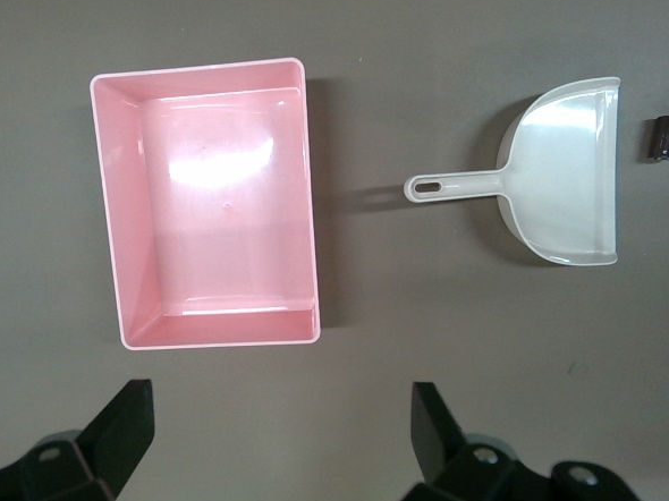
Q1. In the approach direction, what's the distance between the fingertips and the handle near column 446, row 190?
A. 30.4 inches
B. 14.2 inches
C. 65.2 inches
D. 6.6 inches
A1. B.

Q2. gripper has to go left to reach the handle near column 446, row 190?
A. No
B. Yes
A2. A.

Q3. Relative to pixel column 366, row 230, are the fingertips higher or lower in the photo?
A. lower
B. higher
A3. A.

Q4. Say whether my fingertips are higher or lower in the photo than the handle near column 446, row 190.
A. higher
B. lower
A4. B.

